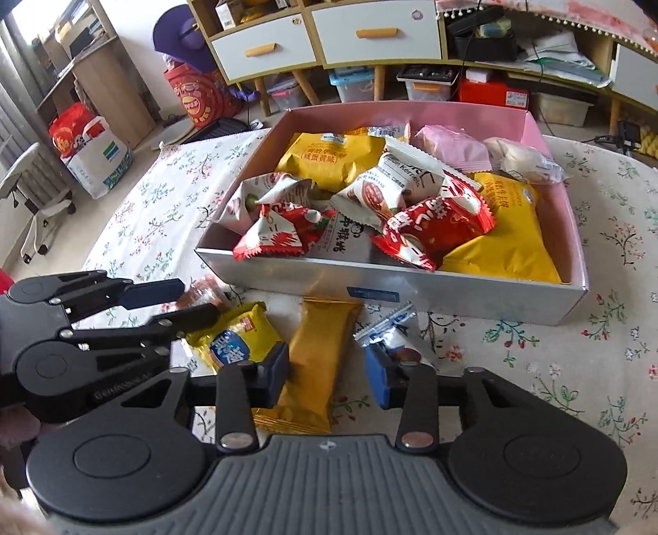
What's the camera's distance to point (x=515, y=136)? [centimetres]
23.4 cm
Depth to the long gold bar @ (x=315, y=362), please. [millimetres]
152 mm
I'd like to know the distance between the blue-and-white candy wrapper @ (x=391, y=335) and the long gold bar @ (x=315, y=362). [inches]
1.7 in
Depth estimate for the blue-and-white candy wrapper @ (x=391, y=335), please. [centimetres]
16.2 cm
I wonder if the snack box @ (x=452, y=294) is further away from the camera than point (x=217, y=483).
Yep
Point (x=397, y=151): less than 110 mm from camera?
Nope
